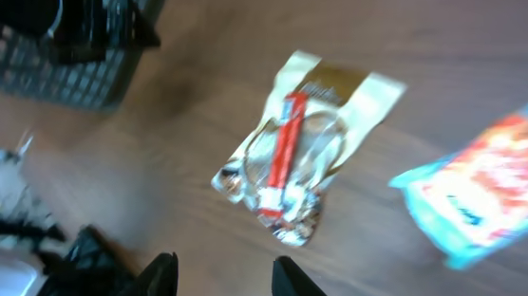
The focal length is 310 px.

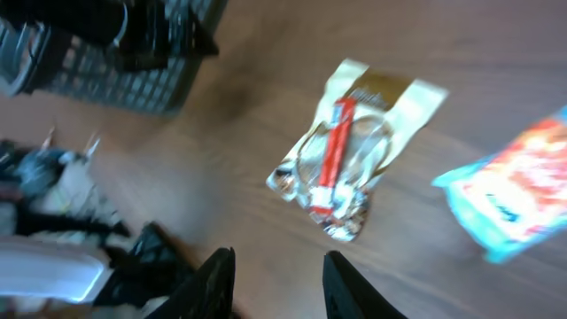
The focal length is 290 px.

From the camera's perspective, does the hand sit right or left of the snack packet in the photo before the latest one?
left
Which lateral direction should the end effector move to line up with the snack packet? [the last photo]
right
